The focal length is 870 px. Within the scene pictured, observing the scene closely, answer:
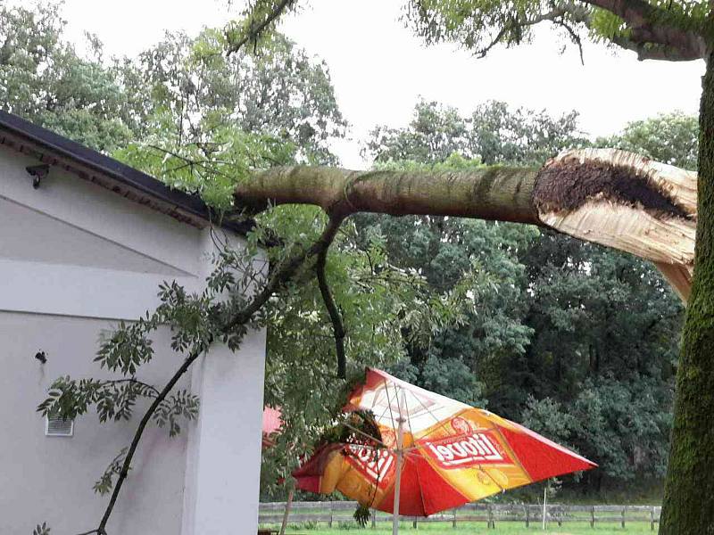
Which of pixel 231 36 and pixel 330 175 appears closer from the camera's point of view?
pixel 330 175

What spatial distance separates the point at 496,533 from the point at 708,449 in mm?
20844

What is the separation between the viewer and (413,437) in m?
7.99

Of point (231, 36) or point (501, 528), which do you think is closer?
point (231, 36)

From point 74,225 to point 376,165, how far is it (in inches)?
947

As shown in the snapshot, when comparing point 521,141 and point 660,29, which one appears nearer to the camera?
point 660,29

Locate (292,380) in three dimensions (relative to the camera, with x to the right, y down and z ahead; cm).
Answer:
(-48, 84, 648)

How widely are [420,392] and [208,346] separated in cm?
314

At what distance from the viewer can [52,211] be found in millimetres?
5469

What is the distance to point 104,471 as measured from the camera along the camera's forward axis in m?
5.42

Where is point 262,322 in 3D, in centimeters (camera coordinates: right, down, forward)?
(-61, 35, 563)

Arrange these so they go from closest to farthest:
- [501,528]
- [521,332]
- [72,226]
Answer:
[72,226] → [501,528] → [521,332]

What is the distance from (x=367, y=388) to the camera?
727cm

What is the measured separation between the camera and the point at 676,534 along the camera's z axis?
2557mm

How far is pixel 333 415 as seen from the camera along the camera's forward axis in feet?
23.6

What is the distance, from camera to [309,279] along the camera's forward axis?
574 centimetres

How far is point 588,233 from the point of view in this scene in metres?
3.39

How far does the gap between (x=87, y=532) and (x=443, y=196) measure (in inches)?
120

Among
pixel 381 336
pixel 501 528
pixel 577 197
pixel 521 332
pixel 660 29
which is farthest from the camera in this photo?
pixel 521 332

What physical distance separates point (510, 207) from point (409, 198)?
0.71m

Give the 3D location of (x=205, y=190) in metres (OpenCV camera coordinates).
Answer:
(-0.96, -0.49, 5.54)

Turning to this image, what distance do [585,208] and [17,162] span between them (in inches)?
144

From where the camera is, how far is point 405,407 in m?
7.96
